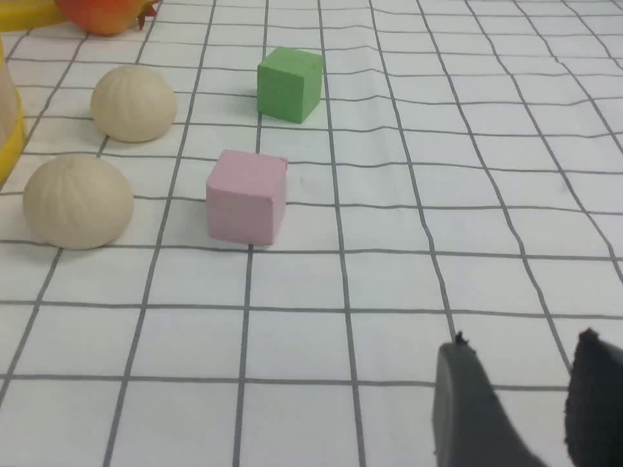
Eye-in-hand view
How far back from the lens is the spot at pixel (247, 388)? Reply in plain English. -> From where the picture was taken, the spot at pixel (247, 388) is about 24.1 centimeters away.
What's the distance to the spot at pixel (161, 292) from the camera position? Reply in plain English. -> The spot at pixel (161, 292) sits 27.9 centimeters from the camera.
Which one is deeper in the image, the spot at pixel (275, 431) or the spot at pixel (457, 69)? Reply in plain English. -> As for the spot at pixel (457, 69) and the spot at pixel (275, 431), the farther away is the spot at pixel (457, 69).
